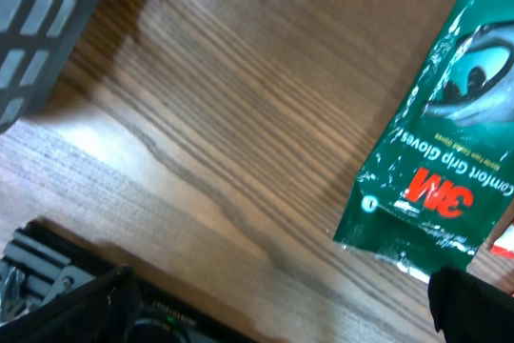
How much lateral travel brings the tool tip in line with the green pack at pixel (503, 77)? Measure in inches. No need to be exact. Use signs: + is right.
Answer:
+6
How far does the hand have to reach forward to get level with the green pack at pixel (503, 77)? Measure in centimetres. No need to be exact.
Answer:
17
